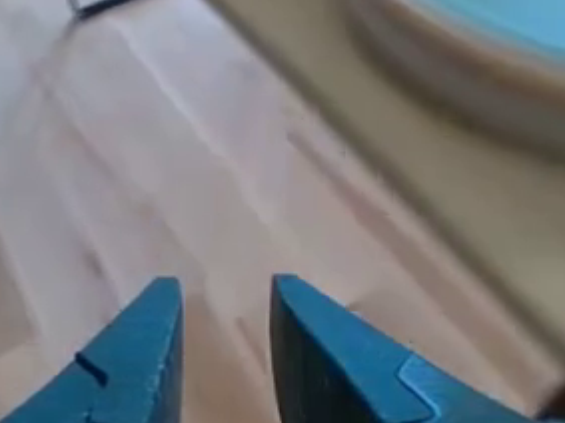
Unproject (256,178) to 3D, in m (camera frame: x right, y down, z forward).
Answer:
(-0.017, -0.019, 0.382)

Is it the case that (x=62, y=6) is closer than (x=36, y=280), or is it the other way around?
(x=36, y=280)

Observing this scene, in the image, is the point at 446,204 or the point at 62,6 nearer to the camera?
the point at 446,204

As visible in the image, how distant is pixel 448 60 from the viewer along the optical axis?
18.8 cm

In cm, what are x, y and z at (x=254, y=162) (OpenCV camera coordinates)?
(-1.8, -2.9, 38.9)

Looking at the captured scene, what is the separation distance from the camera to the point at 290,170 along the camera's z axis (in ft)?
1.271

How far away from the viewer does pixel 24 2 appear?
47.1cm

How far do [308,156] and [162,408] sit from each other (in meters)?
0.333

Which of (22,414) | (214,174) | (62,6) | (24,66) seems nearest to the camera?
(22,414)

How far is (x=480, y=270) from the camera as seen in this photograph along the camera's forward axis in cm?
18.6

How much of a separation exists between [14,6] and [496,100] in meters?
0.403

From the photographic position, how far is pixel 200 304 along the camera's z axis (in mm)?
332

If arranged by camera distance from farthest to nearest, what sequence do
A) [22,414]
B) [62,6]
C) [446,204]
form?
[62,6]
[446,204]
[22,414]

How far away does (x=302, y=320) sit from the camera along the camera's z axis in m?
0.088

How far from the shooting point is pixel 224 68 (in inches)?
17.20

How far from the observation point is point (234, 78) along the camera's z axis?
0.432 metres

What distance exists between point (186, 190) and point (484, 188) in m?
0.209

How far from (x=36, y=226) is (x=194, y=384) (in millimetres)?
130

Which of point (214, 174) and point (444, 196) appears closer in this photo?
point (444, 196)

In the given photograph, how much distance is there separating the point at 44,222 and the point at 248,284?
12.1 cm

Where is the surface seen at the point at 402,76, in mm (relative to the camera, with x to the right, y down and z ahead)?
(37, -43, 215)

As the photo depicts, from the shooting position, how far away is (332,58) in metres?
0.228

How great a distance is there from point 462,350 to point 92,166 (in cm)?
22.5
